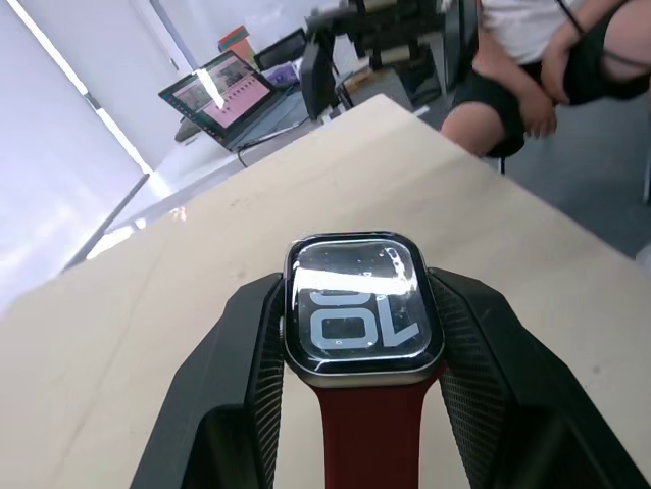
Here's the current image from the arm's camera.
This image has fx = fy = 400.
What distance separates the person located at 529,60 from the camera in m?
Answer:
0.807 m
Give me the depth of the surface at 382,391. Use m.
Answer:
0.080 m
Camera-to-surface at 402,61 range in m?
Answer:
0.255 m
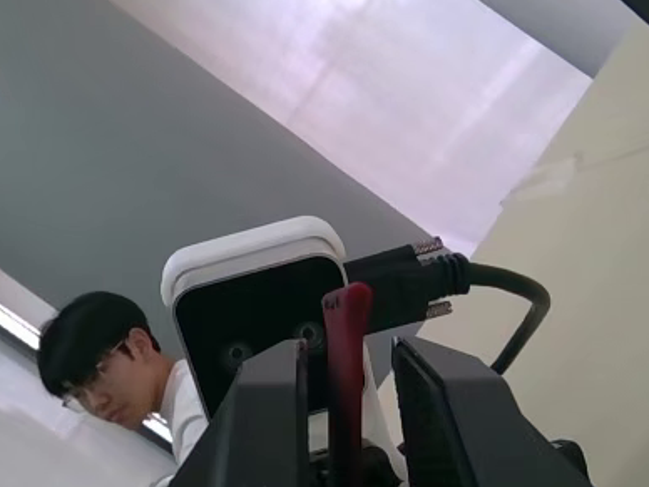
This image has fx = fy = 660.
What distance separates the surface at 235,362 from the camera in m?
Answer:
0.164 m
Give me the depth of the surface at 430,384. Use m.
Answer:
0.079 m
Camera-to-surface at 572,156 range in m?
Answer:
0.614 m
